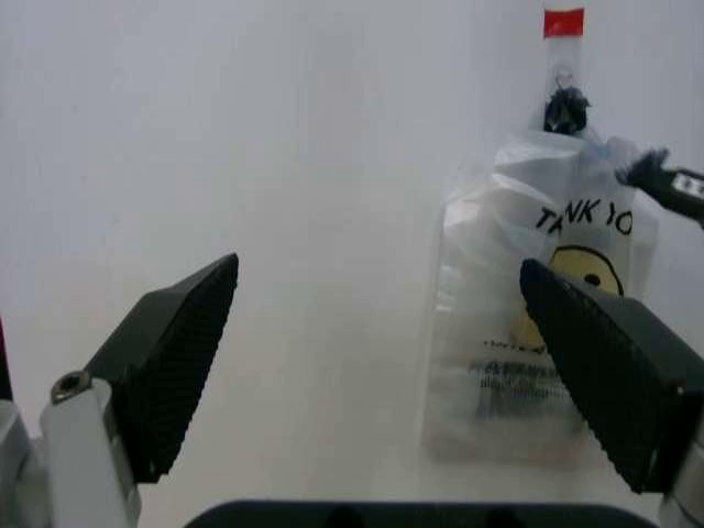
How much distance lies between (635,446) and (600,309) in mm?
25

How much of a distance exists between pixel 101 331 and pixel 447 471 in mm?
545

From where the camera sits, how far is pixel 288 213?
0.495 meters

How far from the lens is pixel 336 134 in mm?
478

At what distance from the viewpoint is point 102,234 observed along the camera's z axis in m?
0.499

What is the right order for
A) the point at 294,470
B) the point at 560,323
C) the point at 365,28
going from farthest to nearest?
the point at 294,470, the point at 365,28, the point at 560,323

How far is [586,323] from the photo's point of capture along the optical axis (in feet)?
0.304

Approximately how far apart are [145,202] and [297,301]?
23.3 cm

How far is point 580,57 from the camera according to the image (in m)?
0.465

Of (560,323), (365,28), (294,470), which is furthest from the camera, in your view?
(294,470)

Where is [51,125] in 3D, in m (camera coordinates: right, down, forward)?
(-0.401, -0.141, 0.475)

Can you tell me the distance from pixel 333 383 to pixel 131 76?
41.9 cm

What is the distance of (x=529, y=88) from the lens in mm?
471

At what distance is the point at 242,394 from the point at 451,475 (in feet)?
1.108

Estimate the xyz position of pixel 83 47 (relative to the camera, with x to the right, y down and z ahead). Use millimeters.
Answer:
(-347, -212, 459)

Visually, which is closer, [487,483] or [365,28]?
[365,28]

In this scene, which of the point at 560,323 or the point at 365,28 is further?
the point at 365,28

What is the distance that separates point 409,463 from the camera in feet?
1.828

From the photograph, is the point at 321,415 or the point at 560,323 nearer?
the point at 560,323

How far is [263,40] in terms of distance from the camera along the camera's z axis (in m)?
0.459

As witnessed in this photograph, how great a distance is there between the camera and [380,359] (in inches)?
20.84

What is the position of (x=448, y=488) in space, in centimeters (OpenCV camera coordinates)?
(15.5, 26.4, 56.5)

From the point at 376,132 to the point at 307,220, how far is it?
0.130 meters
